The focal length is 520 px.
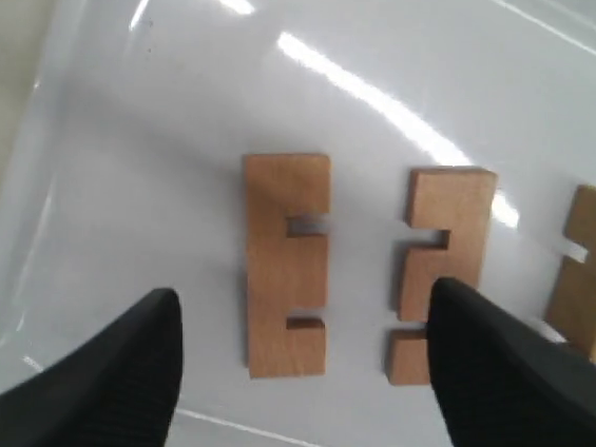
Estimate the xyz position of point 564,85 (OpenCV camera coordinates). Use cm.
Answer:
(8.0, -4.2, 15.9)

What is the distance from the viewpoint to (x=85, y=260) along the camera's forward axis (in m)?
0.152

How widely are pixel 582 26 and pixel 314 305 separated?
11.5cm

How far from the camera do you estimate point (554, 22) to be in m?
0.151

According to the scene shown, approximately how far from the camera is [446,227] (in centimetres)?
16.3

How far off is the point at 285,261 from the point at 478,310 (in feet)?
0.229

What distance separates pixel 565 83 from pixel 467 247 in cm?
5.7

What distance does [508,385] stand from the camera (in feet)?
0.271

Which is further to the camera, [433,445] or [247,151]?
[433,445]

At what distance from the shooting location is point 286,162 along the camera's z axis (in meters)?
0.149

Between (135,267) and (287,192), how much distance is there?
0.167ft

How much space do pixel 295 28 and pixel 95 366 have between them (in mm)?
100

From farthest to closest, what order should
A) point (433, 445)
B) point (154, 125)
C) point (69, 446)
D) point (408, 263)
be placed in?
1. point (433, 445)
2. point (408, 263)
3. point (154, 125)
4. point (69, 446)

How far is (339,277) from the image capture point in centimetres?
16.8

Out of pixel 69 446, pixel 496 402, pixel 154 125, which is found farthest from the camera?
pixel 154 125

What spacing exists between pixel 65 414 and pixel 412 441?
0.159 meters

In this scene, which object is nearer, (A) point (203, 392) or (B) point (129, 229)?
(B) point (129, 229)

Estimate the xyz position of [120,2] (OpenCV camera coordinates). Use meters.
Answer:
(-0.045, -0.056, 0.130)

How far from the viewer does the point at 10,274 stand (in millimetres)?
149

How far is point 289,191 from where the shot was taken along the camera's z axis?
151 millimetres

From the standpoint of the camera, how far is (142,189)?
5.82 inches

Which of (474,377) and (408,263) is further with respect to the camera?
(408,263)

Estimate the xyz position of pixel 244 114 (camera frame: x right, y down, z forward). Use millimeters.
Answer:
(-15, -31, 145)
